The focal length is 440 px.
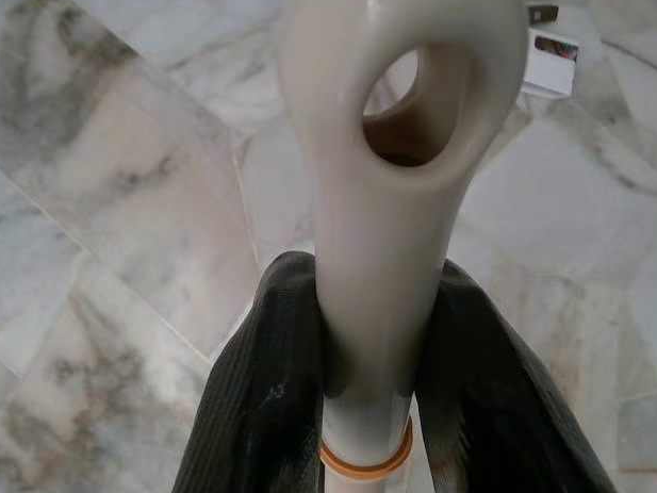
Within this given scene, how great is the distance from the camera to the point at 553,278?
2.440 ft

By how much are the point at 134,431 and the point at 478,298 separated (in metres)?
0.729

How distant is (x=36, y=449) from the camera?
0.660 m

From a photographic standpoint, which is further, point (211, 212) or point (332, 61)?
point (211, 212)

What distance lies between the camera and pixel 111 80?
815mm

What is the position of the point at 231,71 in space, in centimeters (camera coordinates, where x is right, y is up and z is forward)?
(-18.2, 32.8, 81.0)

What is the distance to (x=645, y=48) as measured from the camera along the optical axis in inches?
33.19

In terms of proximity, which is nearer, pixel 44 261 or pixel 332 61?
pixel 332 61

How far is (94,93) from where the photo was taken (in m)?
0.811

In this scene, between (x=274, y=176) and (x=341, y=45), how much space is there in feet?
2.315

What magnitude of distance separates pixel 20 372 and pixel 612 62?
3.915 ft

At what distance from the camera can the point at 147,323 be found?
698 mm

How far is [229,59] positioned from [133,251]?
1.313 feet

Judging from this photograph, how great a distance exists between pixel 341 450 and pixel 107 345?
0.700m

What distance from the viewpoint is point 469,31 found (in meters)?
0.061

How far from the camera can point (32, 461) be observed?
0.656 meters

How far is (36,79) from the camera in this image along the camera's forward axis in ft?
2.699

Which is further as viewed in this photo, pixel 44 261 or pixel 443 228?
pixel 44 261

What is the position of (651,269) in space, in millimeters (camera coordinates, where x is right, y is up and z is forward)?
(579, -42, 764)

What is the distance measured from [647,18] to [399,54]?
1.097m

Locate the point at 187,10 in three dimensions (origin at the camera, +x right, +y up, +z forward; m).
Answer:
(-0.274, 0.461, 0.840)
